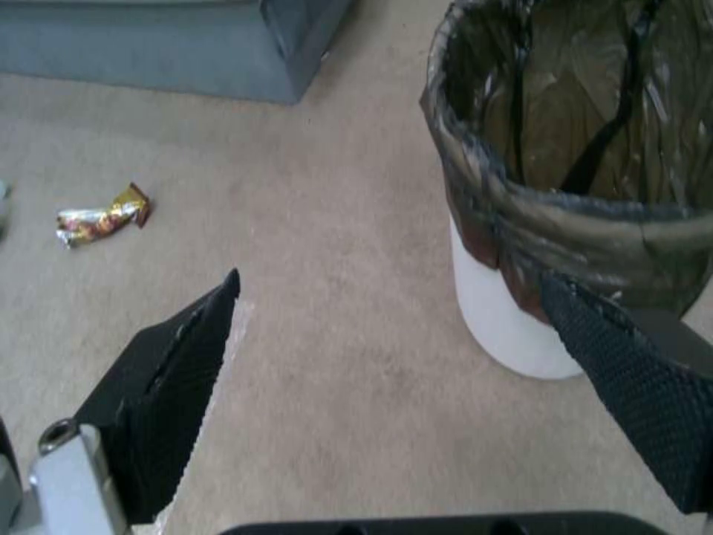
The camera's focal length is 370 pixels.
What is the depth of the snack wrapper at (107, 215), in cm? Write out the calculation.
Actual size ≈ 19.6 cm
Edge pixels: (57, 236), (149, 199)
Apparent size = √((149 − 57)² + (236 − 199)²) = 99 px
Depth = focal length × actual size ÷ apparent size = 370 × 19.6 ÷ 99 = 73.3 cm
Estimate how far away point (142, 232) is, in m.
0.706
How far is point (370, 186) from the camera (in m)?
0.632
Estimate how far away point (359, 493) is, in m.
0.428
